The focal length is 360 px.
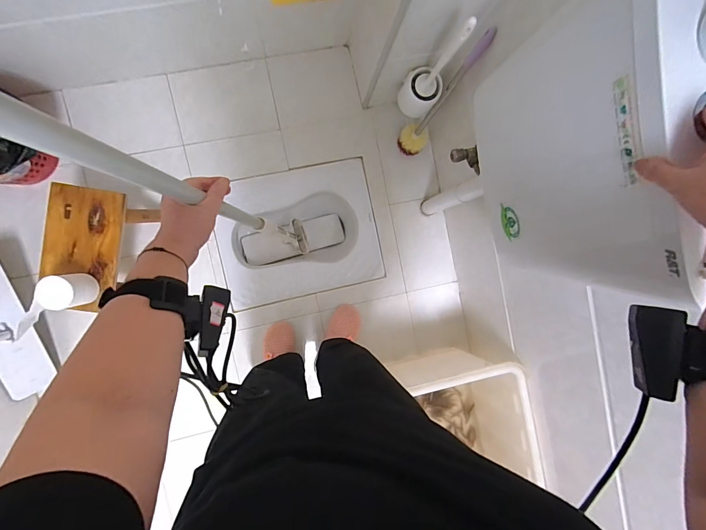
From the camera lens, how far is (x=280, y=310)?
1199mm

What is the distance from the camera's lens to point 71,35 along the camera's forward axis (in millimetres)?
920

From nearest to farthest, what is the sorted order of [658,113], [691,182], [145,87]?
[691,182]
[658,113]
[145,87]

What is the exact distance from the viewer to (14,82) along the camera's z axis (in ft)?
3.198

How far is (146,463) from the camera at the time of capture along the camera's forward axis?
228 millimetres

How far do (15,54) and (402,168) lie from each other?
109.4 cm

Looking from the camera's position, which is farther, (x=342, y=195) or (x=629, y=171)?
(x=342, y=195)

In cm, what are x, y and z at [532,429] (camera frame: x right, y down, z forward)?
(48.1, 44.0, 95.4)

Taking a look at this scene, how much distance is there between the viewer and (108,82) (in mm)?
1076

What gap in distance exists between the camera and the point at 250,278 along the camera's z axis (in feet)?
3.904

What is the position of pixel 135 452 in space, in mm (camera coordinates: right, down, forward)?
(-133, 114, 219)

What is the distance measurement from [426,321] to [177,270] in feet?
3.426

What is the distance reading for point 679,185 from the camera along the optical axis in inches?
11.92

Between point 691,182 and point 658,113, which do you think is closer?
point 691,182

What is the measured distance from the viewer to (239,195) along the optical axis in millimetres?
1185

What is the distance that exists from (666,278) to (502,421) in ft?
2.919

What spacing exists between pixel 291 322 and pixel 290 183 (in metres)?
0.473

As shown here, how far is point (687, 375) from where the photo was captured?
0.871 feet

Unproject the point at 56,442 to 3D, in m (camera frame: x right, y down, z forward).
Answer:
(-0.161, 0.097, 0.194)

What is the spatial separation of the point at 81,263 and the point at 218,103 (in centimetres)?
61.1

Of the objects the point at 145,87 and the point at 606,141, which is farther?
the point at 145,87

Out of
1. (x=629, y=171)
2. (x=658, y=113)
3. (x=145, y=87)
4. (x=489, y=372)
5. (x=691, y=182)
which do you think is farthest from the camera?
(x=145, y=87)

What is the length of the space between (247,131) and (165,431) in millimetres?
1052
